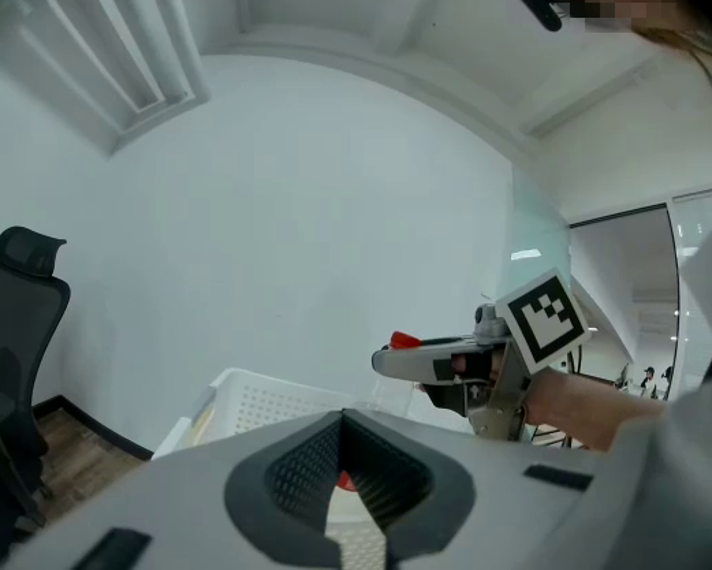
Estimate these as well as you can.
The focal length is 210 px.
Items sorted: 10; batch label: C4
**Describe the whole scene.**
A wide, fisheye view shows an indoor room with a plain white wall, a black office chair on the left and a glass partition with an opening on the right. Dark gripper jaws fill the bottom of the view, with a white perforated basket beyond them. On the right, a hand is at another gripper-like device with a black-and-white square marker on it.

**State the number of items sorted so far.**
10 items

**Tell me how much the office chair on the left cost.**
The photo can't show what the chair cost, so I can't tell.

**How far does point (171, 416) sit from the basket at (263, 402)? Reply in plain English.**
That's roughly 85.8 centimetres.

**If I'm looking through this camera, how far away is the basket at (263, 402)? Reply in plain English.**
It's about 31.2 centimetres away.

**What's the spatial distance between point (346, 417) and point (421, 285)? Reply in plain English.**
Around 96.9 centimetres.

